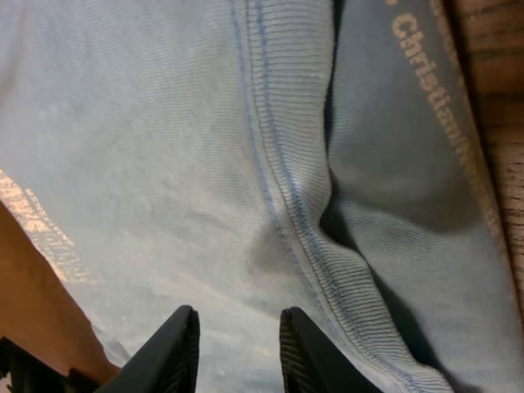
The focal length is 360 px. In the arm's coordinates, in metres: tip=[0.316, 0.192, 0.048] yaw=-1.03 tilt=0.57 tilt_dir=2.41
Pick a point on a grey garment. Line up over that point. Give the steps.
Grey garment: at (412, 213)
Where the gripper would land: (290, 252)
Gap right in the image ≈ 0.031 m
Gap up in the image ≈ 0.021 m
Image right, in the arm's axes = (cos(yaw), sin(yaw)) = (cos(-1.03), sin(-1.03)) = (0.515, -0.857)
Image up, in the arm's axes = (-sin(yaw), cos(yaw)) = (0.857, 0.515)
Move = gap right × image right + gap up × image up = 0.031 × (0.515, -0.857) + 0.021 × (0.857, 0.515) = (0.034, -0.016) m
New position = tip + move = (0.316, 0.192) + (0.034, -0.016) = (0.350, 0.176) m
Length of the move = √(0.034² + (-0.016)²) = 0.038 m
Lined up to begin with (within 0.02 m)? 0.038 ≥ 0.02, so no
